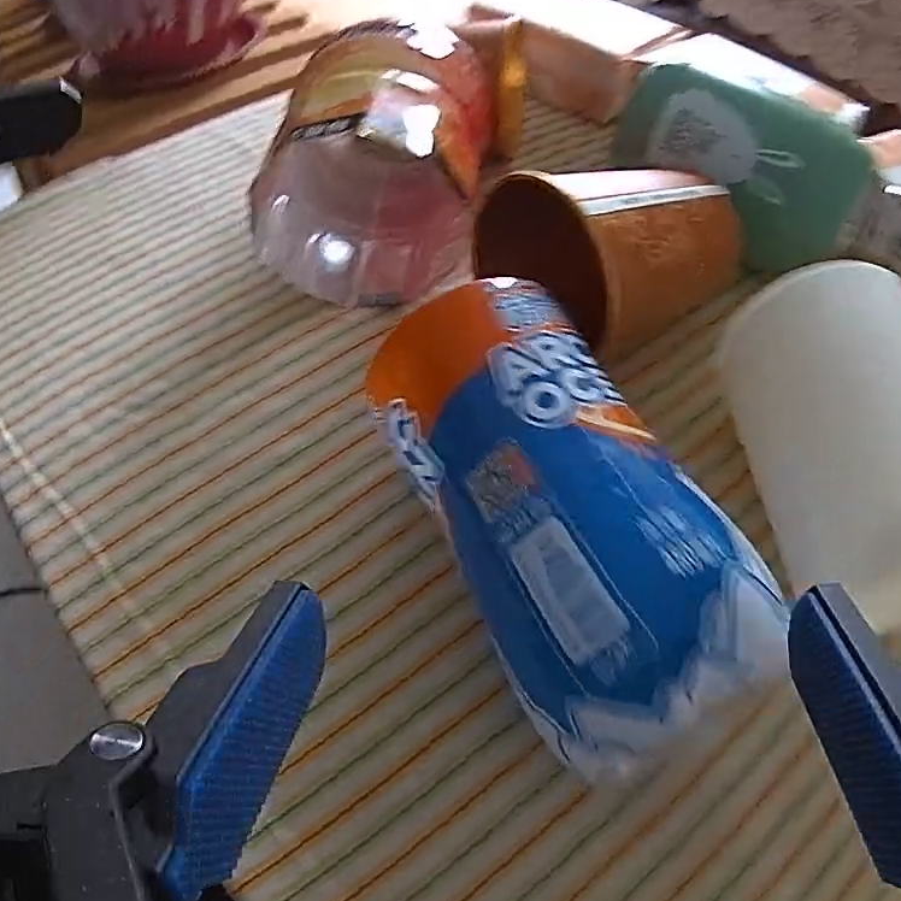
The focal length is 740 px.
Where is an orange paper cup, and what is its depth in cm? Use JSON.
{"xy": [612, 259], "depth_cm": 22.4}
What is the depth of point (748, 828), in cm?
17.2
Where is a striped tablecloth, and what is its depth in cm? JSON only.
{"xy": [263, 476], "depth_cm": 22.7}
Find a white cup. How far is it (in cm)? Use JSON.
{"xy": [865, 428], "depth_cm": 18.7}
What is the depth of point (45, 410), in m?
0.23
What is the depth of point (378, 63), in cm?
25.1
